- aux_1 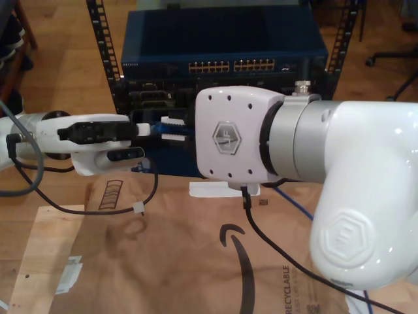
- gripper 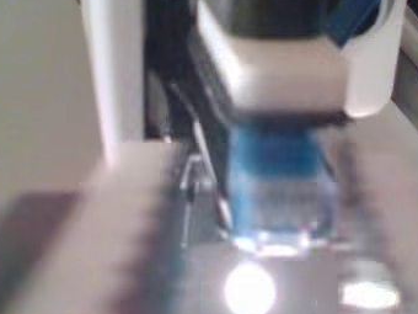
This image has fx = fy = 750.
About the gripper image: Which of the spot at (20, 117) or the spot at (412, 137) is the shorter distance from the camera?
the spot at (20, 117)
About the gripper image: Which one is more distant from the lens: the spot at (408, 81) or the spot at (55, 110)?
the spot at (408, 81)
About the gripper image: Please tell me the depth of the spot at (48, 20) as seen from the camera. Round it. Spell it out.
four feet
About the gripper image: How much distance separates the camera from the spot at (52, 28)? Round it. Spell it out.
four feet
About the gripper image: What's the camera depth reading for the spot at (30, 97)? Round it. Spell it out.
four feet
